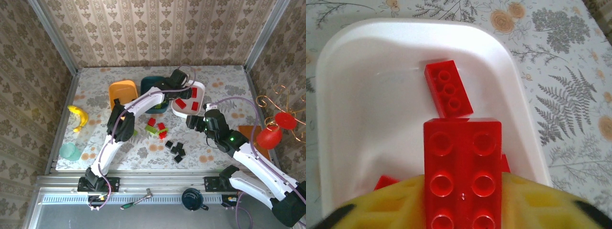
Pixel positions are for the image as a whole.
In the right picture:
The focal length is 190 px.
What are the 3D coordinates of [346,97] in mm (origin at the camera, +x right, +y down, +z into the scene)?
(-99, -15, 160)

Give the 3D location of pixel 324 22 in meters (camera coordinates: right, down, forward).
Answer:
(-0.146, -0.100, 0.198)

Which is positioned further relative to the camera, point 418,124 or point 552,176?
point 552,176

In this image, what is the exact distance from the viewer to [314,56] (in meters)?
0.186

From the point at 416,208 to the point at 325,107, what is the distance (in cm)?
9.7

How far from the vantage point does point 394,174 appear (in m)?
0.178

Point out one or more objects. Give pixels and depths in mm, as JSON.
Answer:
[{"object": "white tub", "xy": [348, 71], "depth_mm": 153}, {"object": "red brick", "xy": [462, 171], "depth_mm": 74}]

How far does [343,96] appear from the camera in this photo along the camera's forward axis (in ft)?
0.500

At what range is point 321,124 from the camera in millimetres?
117

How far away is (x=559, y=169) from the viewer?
24.5 cm

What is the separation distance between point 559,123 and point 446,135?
24.2 centimetres

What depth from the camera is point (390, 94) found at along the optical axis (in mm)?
195

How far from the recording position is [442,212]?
2.89 inches

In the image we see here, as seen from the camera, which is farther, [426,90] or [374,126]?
[426,90]

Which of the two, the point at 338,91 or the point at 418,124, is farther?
the point at 418,124

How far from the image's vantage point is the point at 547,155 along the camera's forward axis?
24.5 centimetres

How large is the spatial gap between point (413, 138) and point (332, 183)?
8.7cm

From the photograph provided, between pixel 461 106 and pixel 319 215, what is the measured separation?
0.156 metres
